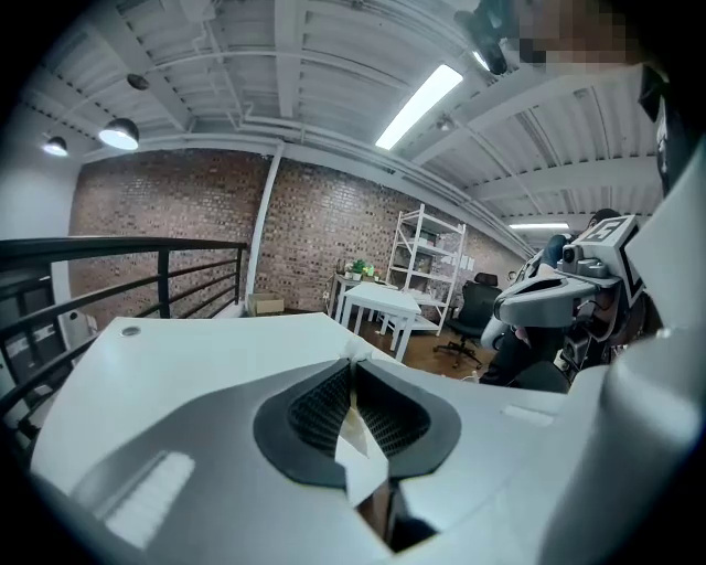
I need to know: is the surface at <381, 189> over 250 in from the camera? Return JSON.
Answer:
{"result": false}
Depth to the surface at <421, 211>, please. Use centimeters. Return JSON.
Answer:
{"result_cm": 223}
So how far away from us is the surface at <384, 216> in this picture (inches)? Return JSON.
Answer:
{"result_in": 108}
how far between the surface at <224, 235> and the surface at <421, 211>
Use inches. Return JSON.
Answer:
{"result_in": 114}
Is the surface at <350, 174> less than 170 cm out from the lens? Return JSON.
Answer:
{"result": false}
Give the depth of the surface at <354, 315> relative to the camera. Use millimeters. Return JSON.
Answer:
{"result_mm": 2879}
